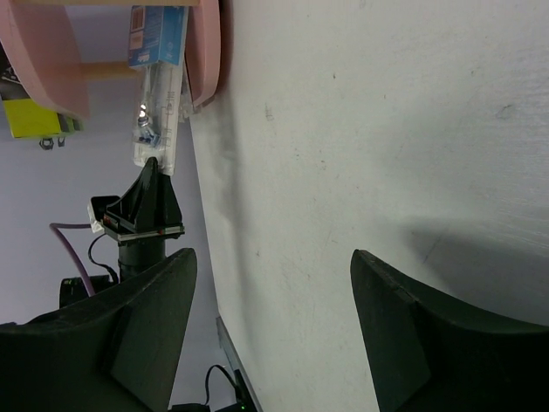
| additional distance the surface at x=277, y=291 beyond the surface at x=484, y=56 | 245 millimeters |
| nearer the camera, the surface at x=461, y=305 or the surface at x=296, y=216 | the surface at x=461, y=305 |
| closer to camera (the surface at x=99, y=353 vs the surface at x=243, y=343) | the surface at x=99, y=353 |
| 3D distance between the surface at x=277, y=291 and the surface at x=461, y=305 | 277 millimeters |
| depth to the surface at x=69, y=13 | 623 millimeters |
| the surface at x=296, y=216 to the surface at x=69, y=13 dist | 642 millimeters |
